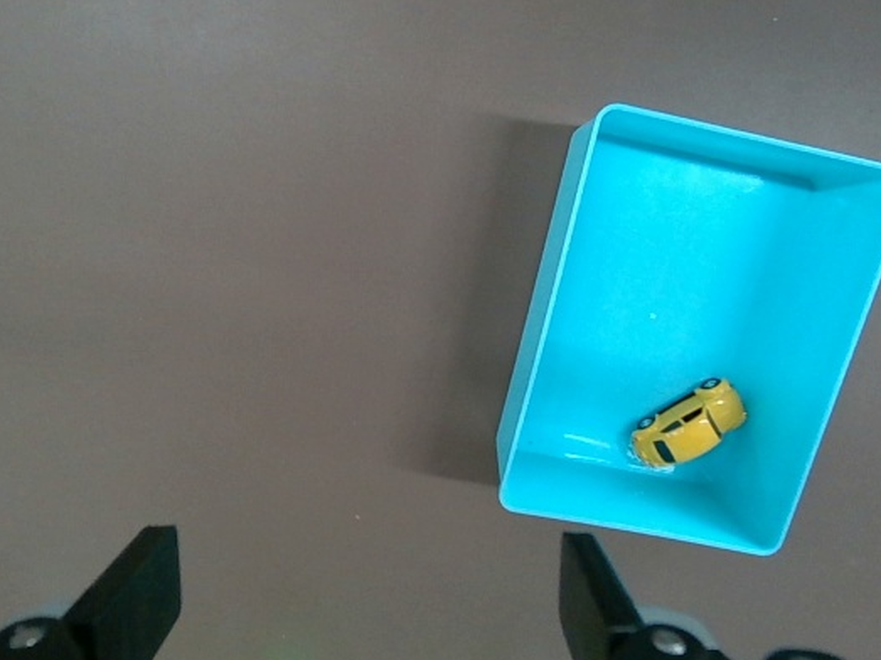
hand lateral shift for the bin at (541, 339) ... 10 cm right
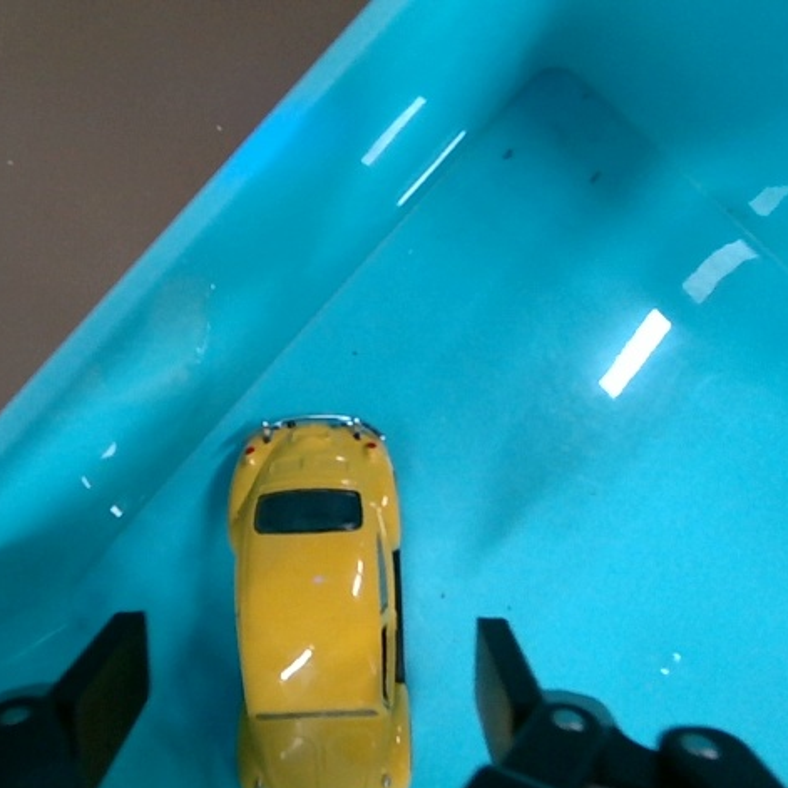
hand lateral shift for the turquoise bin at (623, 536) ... 9 cm right
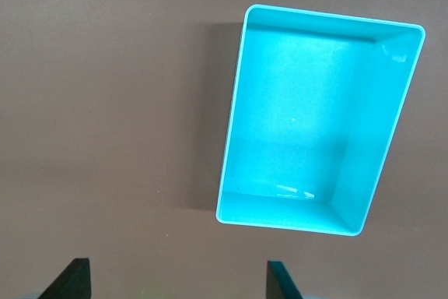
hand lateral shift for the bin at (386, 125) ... 28 cm right
